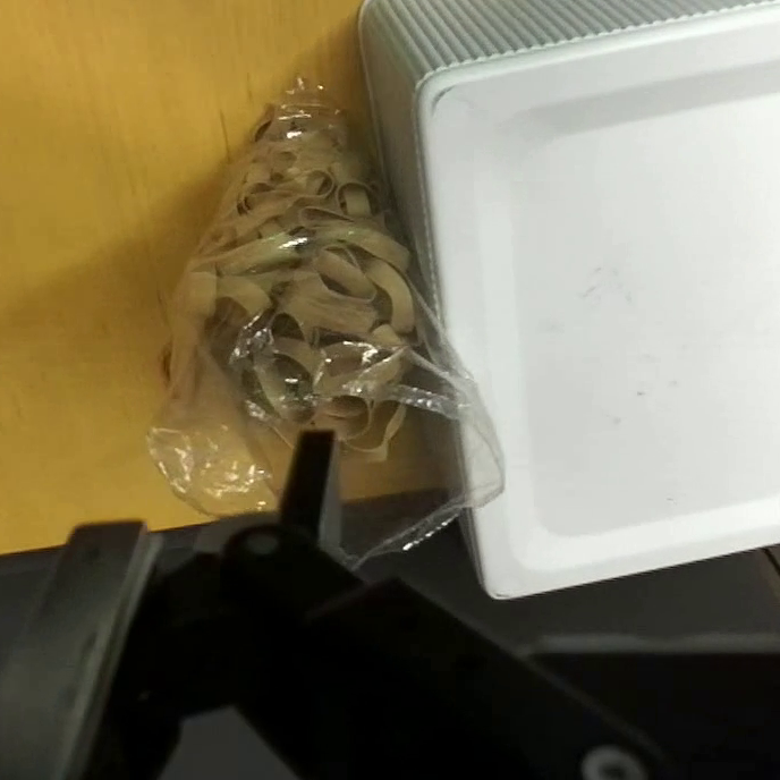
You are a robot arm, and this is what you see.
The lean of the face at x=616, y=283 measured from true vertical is 88°.
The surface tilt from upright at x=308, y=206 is 12°.
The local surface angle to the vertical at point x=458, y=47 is 4°.
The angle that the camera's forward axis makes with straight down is 36°.
